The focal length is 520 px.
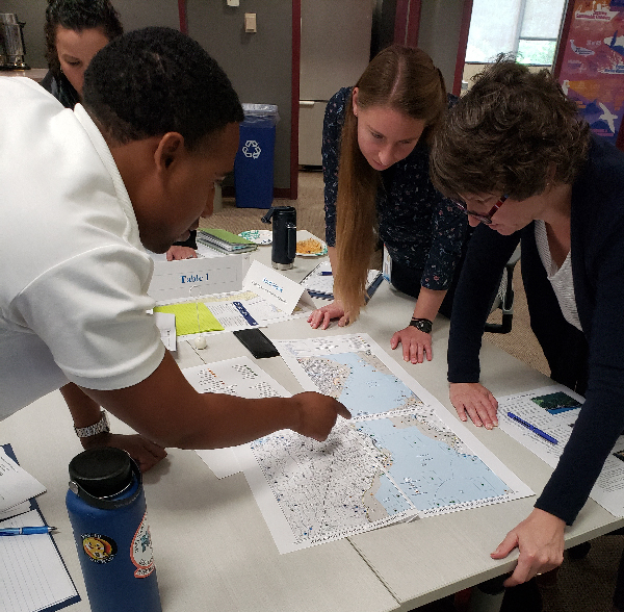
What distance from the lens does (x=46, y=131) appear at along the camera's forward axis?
543 millimetres

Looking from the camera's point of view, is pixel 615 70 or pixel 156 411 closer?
pixel 156 411

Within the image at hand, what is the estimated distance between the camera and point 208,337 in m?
1.25

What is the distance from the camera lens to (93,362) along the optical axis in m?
0.52

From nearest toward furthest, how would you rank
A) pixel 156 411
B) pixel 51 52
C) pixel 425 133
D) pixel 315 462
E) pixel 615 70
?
pixel 156 411 < pixel 315 462 < pixel 425 133 < pixel 51 52 < pixel 615 70

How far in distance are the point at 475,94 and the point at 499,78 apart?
0.04 m

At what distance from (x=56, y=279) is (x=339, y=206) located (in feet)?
3.49

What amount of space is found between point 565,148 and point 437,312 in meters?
0.70

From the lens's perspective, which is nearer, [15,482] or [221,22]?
[15,482]

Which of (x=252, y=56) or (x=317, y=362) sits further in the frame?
(x=252, y=56)

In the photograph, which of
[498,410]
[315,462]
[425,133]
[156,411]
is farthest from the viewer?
[425,133]

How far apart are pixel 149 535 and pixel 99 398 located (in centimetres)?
17

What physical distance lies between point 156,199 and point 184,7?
399cm

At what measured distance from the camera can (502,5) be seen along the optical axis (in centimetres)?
518

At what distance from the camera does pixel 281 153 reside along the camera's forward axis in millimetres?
4508

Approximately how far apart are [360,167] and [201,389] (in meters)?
0.75

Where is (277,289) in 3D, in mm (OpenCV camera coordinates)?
(-97, -45, 1446)

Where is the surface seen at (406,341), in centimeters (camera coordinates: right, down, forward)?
(23, 9, 125)

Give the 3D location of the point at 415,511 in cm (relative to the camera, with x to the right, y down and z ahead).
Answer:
(15, 30, 77)

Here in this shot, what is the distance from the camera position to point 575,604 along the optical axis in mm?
1449

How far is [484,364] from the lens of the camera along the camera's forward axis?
121 centimetres

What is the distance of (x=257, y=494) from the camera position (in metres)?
0.79

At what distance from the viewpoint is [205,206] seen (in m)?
0.69
